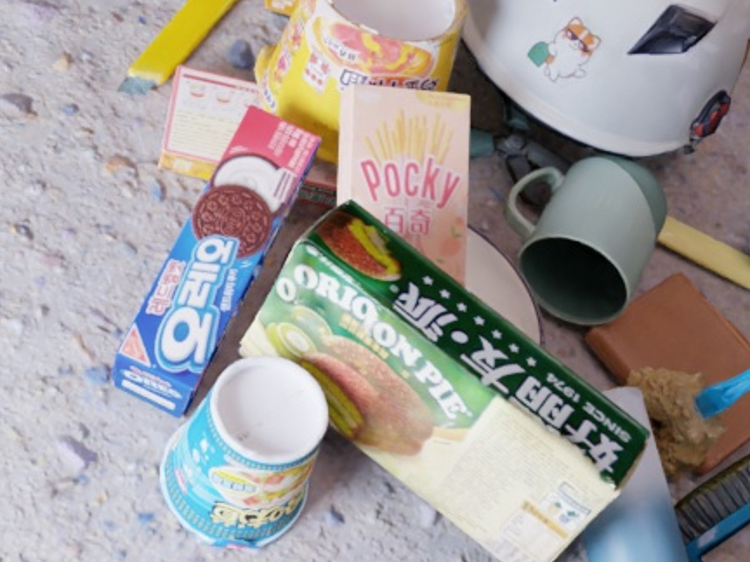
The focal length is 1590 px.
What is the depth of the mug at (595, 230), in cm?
114.4
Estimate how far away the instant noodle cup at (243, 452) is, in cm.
97.7
